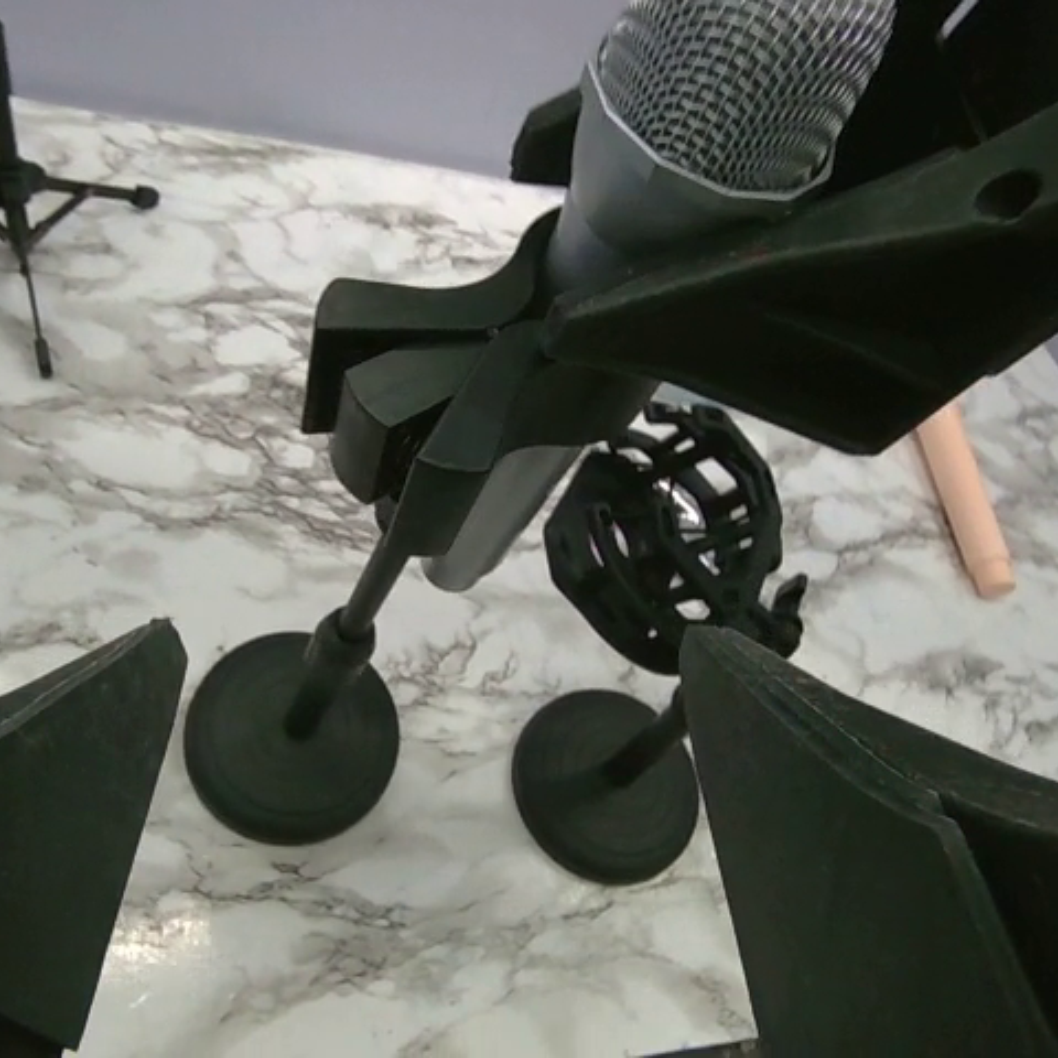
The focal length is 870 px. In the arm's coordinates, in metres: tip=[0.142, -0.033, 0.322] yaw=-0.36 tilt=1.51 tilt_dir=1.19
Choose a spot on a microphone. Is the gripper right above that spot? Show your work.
Microphone: pixel (719, 104)
Going straight down, the gripper lands at: (269, 968)
Offset right in the picture: about 0.029 m
Offset up in the picture: about 0.071 m
Picture right, in the arm's axes = (cos(yaw), sin(yaw)) = (cos(-0.36), sin(-0.36)) = (0.936, -0.352)
Picture up, in the arm's axes = (-sin(yaw), cos(yaw)) = (0.352, 0.936)
Move = offset right * picture right + offset up * picture up = 0.029 * (0.936, -0.352) + 0.071 * (0.352, 0.936) = (0.052, 0.056) m
Target = tip + move = (0.142, -0.033) + (0.052, 0.056) = (0.194, 0.023) m
Distance to move = sqrt(0.052^2 + 0.056^2) = 0.076 m
Lined up (within 0.02 m)? 0.076 >= 0.02, so no
